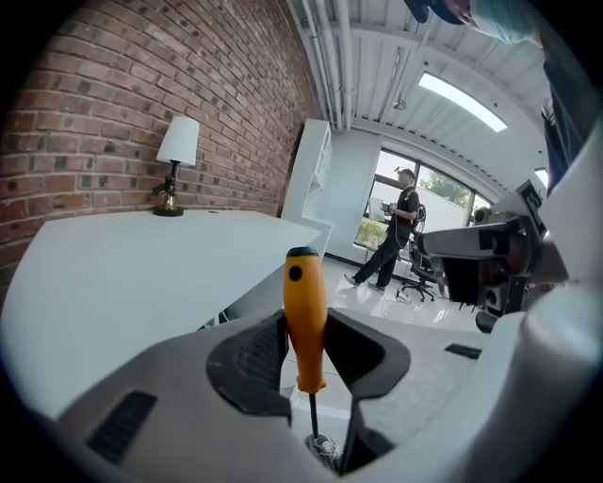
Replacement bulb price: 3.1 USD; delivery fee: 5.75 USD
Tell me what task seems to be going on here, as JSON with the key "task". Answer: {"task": "holding a screwdriver in a gripper near a white table"}
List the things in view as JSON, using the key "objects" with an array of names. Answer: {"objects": ["screwdriver", "gripper", "table lamp", "white table", "brick wall", "person", "office chair", "window", "ceiling light"]}
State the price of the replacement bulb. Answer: 3.1 USD
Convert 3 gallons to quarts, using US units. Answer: Three US gallons equal 12 quarts.
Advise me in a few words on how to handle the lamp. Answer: Hold it by its base, keeping it upright.
Camera-to-point at (x=274, y=213) range (inches)? Answer: It's roughly 65.3 inches from the lens.
